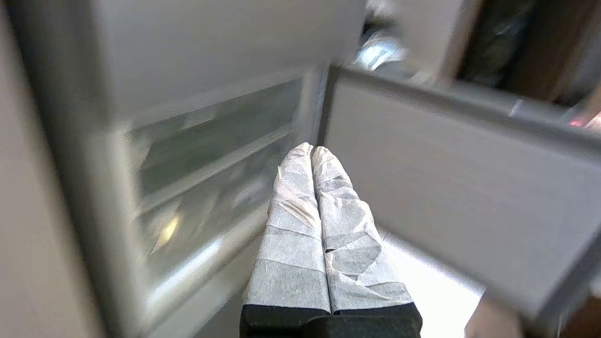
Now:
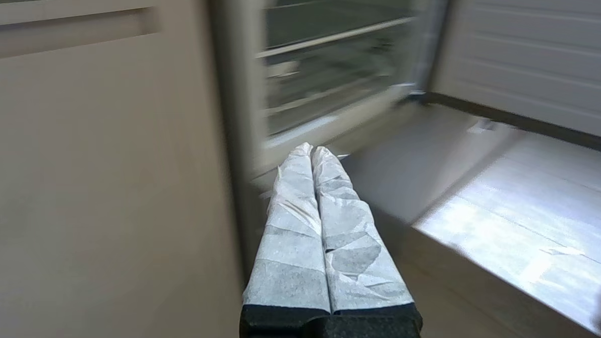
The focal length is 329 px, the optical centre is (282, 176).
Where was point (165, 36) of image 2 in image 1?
[5, 213]
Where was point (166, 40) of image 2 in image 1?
[8, 217]
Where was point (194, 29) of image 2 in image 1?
[47, 202]
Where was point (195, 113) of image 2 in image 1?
[63, 281]
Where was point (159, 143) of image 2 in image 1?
[16, 322]
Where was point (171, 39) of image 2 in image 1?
[15, 215]
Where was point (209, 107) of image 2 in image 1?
[81, 272]
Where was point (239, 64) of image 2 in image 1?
[113, 226]
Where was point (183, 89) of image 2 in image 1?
[42, 262]
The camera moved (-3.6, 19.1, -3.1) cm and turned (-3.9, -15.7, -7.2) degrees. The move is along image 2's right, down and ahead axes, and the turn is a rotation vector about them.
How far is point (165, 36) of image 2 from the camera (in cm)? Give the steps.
Match in image 1: (5, 213)
Lens distortion: small
Corrected for the turn = (5, 213) rotated by (3.9, 15.7, 7.2) degrees = (132, 162)
Shift in y = 162 - 36 = 126 px
Pixels from centre = 162 - 176 = -14 px
Depth = (focal length × move down - pixels from centre × move ahead) / shift = (329 × 19.1 - (-14) × (-3.1)) / 126 = (6283.9 - 43.4) / 126 = 6240.5 / 126 = 49.5 cm
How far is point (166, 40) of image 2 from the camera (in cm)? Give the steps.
Match in image 1: (8, 217)
Lens distortion: small
Corrected for the turn = (8, 217) rotated by (3.9, 15.7, 7.2) degrees = (134, 166)
Shift in y = 166 - 40 = 126 px
Pixels from centre = 166 - 176 = -10 px
Depth = (focal length × move down - pixels from centre × move ahead) / shift = (329 × 19.1 - (-10) × (-3.1)) / 126 = (6283.9 - 31) / 126 = 6252.9 / 126 = 49.6 cm
